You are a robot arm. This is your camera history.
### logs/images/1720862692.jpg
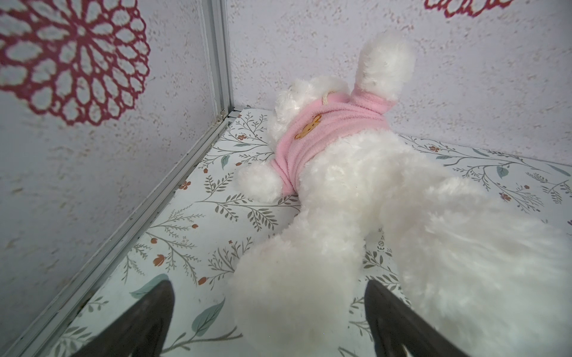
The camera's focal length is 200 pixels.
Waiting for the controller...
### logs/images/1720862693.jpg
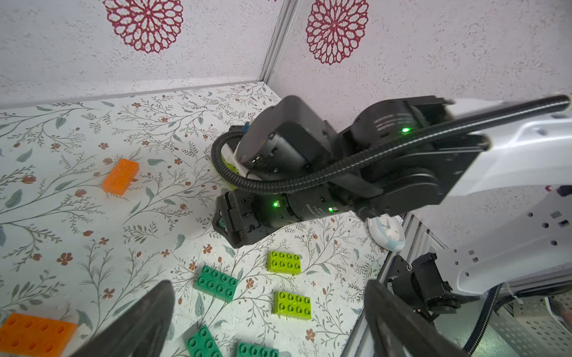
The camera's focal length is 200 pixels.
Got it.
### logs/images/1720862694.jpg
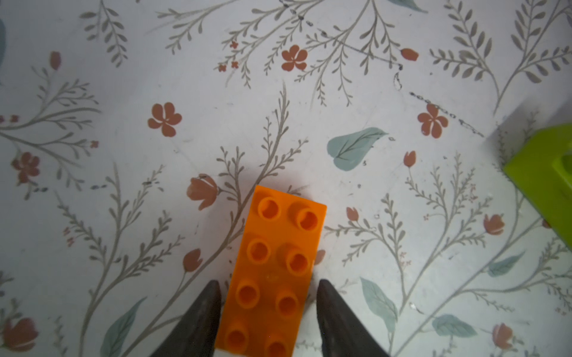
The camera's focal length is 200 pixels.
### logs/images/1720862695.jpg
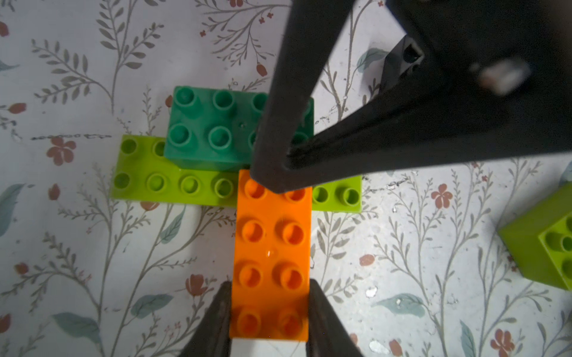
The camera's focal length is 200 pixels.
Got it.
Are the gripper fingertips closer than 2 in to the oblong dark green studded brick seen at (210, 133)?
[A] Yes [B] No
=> B
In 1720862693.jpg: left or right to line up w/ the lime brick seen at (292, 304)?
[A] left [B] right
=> B
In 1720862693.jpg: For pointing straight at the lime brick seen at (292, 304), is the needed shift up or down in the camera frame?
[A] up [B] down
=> B
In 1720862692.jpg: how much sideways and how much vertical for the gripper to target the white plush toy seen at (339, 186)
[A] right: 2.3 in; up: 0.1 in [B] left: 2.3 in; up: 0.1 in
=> A
